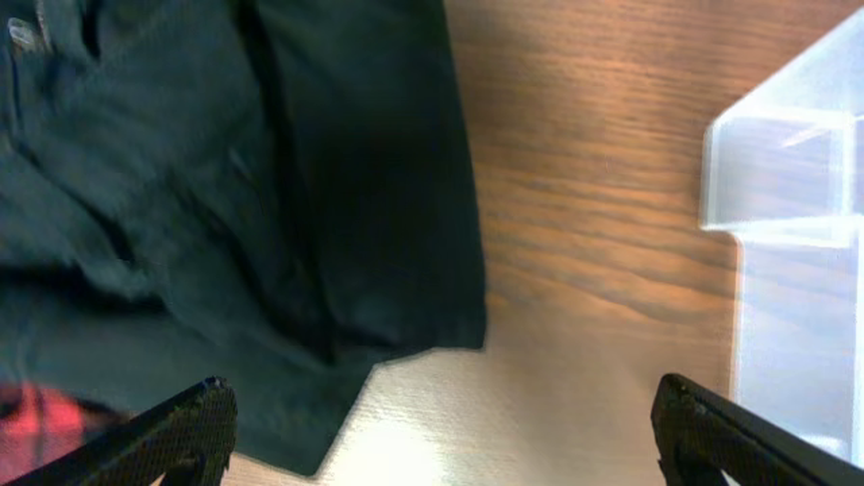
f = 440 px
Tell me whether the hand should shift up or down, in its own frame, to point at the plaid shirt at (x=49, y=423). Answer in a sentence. It's down.
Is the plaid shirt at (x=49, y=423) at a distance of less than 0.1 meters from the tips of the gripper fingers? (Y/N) N
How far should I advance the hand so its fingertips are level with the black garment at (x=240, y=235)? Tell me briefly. Roughly 0.089 meters.
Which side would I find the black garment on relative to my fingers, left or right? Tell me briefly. Left.
